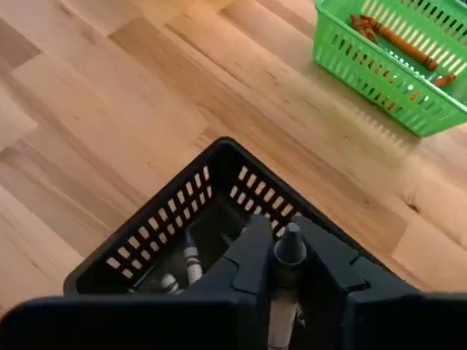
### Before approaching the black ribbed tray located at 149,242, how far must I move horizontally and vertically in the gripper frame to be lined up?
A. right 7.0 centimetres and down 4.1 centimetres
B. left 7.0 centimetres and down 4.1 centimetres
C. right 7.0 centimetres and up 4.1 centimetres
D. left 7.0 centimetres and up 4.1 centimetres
B.

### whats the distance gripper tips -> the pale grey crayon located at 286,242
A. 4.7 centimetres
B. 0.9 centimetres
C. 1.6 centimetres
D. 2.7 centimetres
D.

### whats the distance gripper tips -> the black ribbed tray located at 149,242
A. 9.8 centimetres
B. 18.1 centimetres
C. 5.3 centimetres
A.

